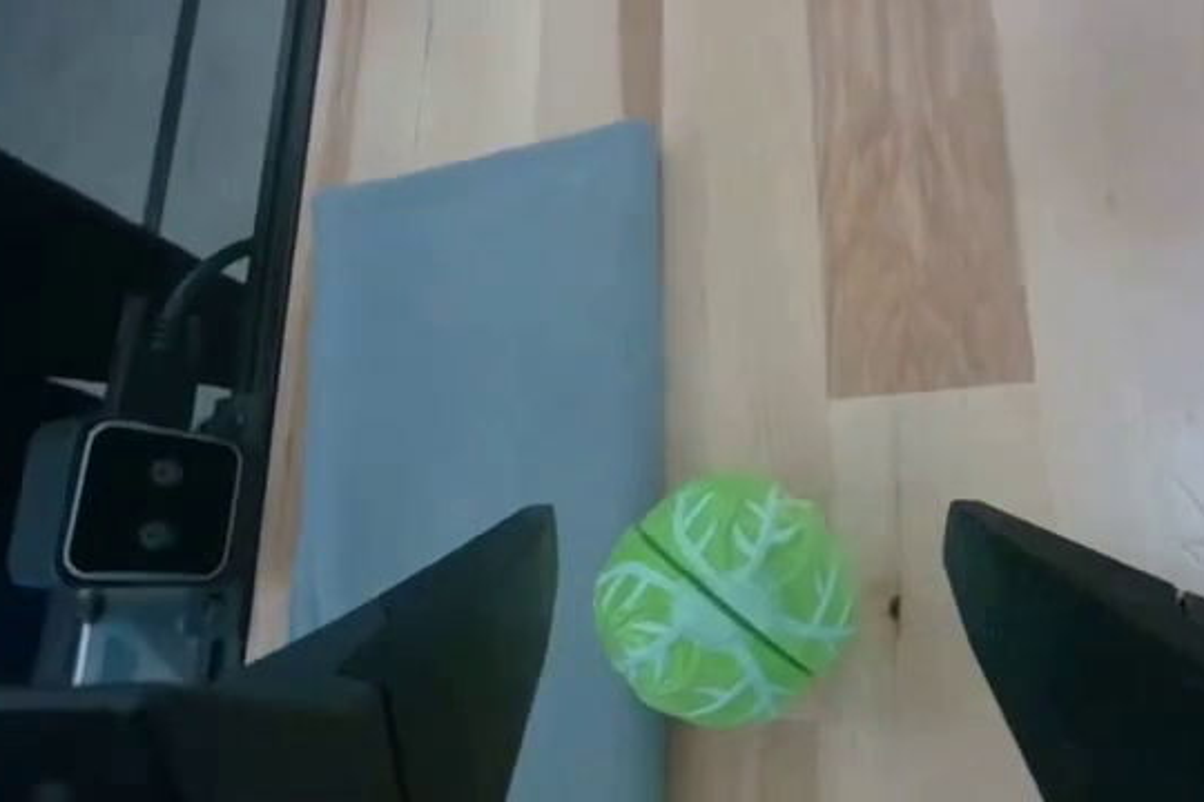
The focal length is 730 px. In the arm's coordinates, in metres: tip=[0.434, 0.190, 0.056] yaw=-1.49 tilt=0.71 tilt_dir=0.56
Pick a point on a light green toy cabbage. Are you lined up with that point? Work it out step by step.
Light green toy cabbage: at (727, 600)
Where the gripper would land if it went straight down: (801, 541)
Error right in the picture: about -0.012 m
Error up in the picture: about -0.011 m
Picture right, in the arm's axes = (cos(yaw), sin(yaw)) = (cos(-1.49), sin(-1.49)) = (0.081, -0.997)
Picture up, in the arm's axes = (-sin(yaw), cos(yaw)) = (0.997, 0.081)
Move = error right * picture right + error up * picture up = -0.012 * (0.081, -0.997) + (-0.011) * (0.997, 0.081) = (-0.012, 0.011) m
New position = tip + move = (0.434, 0.190) + (-0.012, 0.011) = (0.422, 0.201) m
Distance to move = sqrt((-0.012)^2 + 0.011^2) = 0.016 m
Lined up (within 0.02 m)? 0.016 < 0.02, so yes
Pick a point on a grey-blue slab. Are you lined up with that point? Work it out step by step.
Grey-blue slab: at (482, 382)
Where the gripper would land if it went straight down: (801, 541)
Error right in the picture: about -0.091 m
Error up in the picture: about 0.046 m
Picture right, in the arm's axes = (cos(yaw), sin(yaw)) = (cos(-1.49), sin(-1.49)) = (0.081, -0.997)
Picture up, in the arm's axes = (-sin(yaw), cos(yaw)) = (0.997, 0.081)
Move = error right * picture right + error up * picture up = -0.091 * (0.081, -0.997) + 0.046 * (0.997, 0.081) = (0.038, 0.094) m
New position = tip + move = (0.434, 0.190) + (0.038, 0.094) = (0.472, 0.284) m
Distance to move = sqrt(0.038^2 + 0.094^2) = 0.101 m
Lined up (within 0.02 m)? 0.101 >= 0.02, so no
